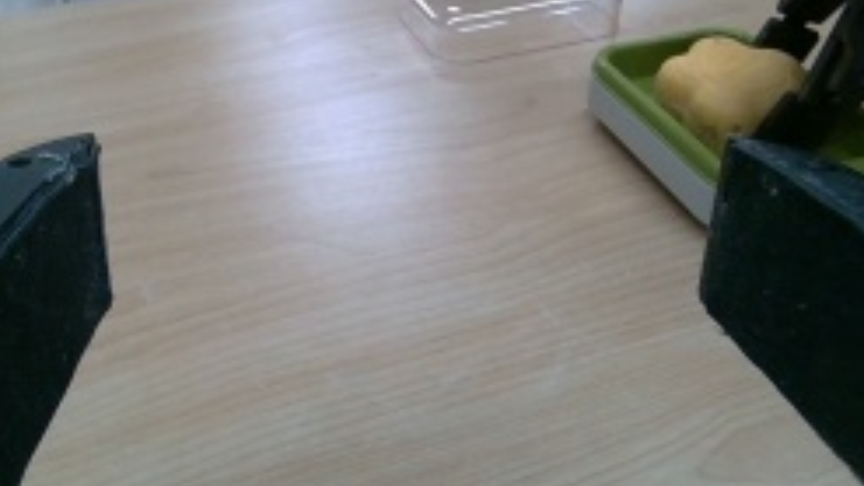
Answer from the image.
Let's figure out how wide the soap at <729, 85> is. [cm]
4.9 cm.
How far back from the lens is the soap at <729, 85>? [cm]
33.3 cm.
